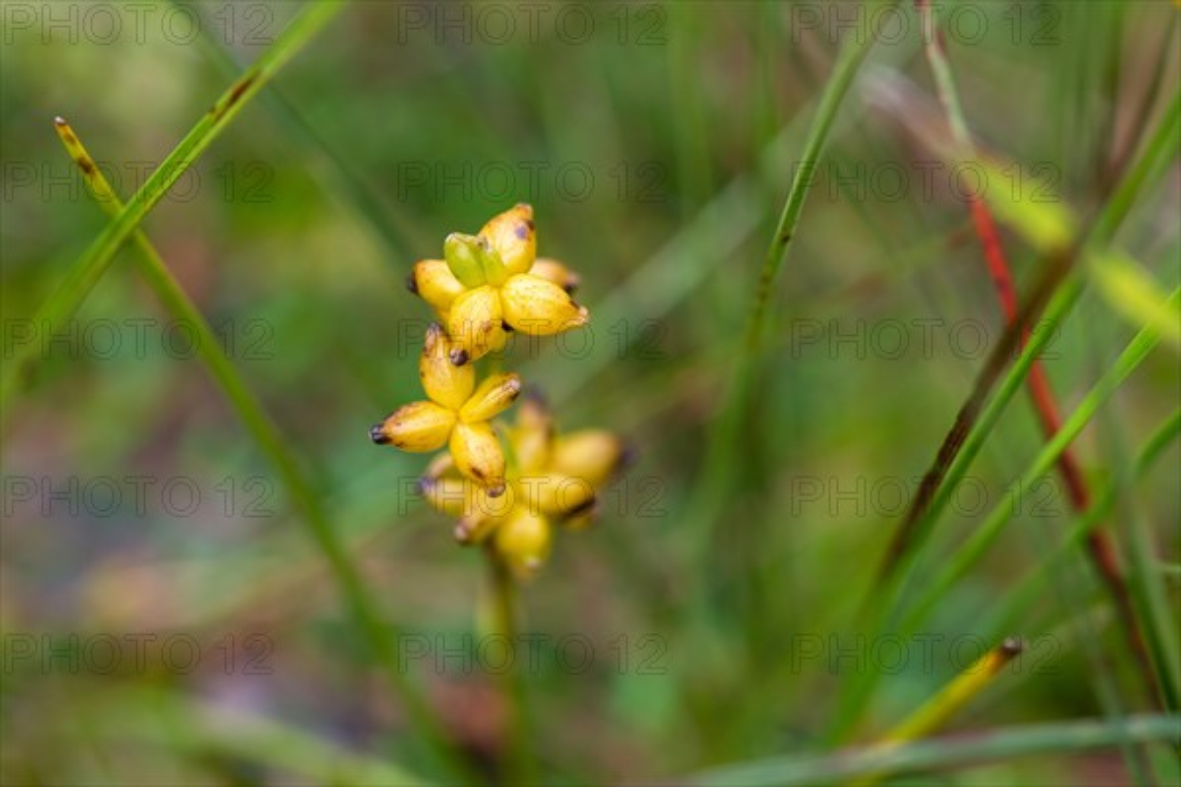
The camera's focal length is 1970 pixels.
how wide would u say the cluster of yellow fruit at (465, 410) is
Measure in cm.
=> 1.6 cm
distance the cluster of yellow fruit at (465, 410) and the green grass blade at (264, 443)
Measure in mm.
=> 25 mm
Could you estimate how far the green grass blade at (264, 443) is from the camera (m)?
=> 0.150 m
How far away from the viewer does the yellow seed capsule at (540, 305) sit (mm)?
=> 128 mm
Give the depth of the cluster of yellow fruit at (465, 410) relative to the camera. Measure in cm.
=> 13.2 cm
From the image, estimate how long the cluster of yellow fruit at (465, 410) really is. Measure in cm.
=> 2.3 cm
